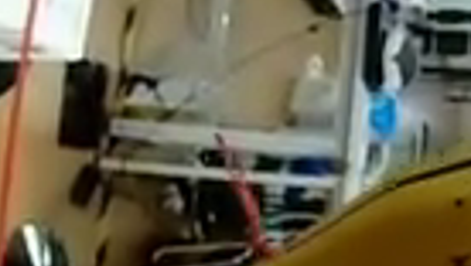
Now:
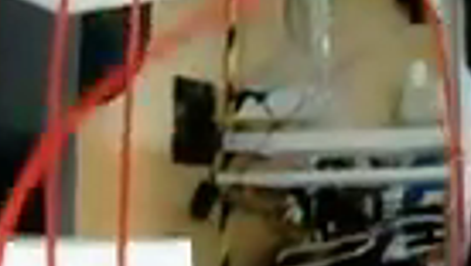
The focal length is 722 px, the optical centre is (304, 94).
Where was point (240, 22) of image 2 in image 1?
[141, 2]
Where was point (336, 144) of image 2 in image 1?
[223, 141]
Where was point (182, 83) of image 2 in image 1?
[74, 66]
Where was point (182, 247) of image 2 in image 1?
out of view
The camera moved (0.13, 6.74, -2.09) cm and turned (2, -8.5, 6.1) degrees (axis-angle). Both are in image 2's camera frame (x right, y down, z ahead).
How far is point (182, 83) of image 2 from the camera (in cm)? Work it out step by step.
In image 1: (74, 66)
Lens distortion: too large to triangulate
Depth by eye ≈ 194.8 cm
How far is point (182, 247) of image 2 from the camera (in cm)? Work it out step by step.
In image 1: out of view, so can't triangulate
Depth by eye ≈ 40.2 cm
